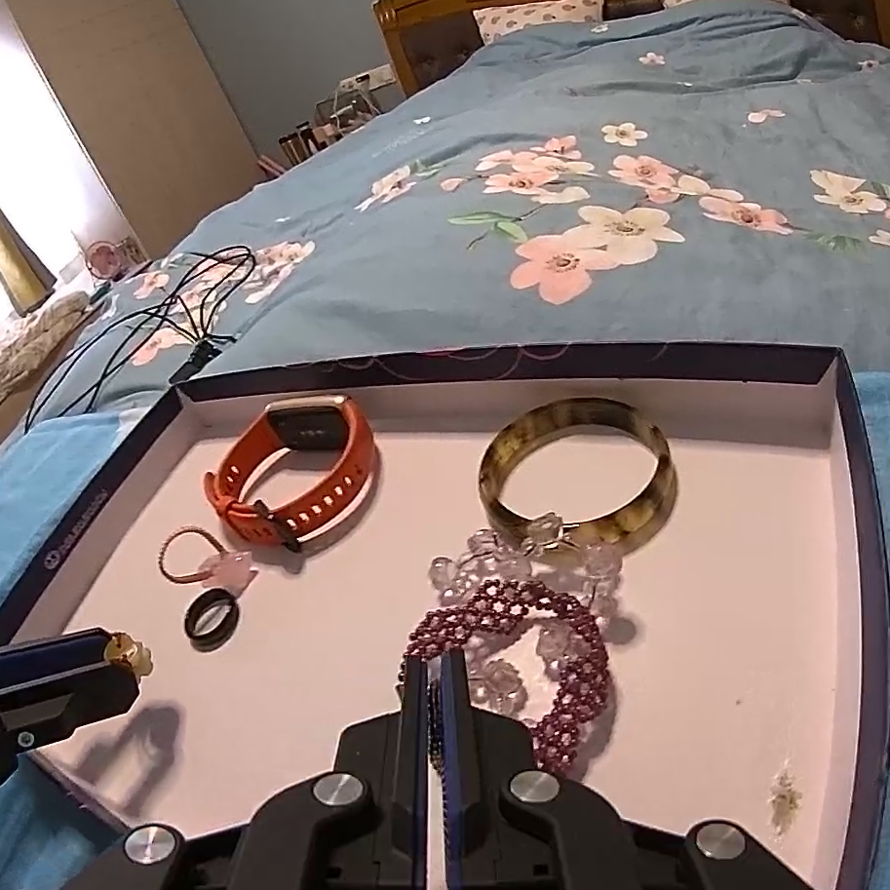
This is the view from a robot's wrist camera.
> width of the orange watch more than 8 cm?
No
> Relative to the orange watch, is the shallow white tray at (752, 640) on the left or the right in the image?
Right
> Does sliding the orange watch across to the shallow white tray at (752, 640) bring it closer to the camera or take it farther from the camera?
Closer
